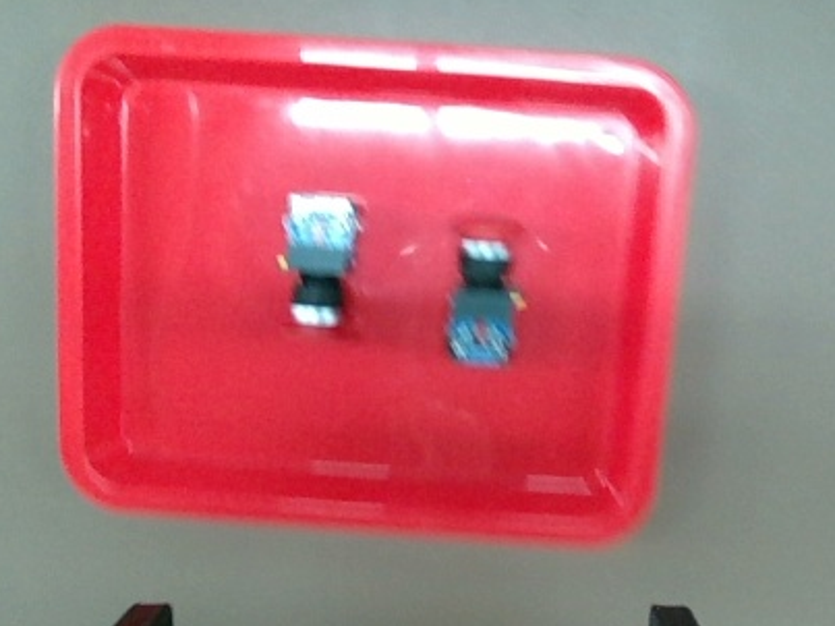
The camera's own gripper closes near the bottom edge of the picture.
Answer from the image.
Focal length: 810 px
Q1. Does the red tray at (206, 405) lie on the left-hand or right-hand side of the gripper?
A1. Left

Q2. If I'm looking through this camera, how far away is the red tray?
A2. 467 millimetres

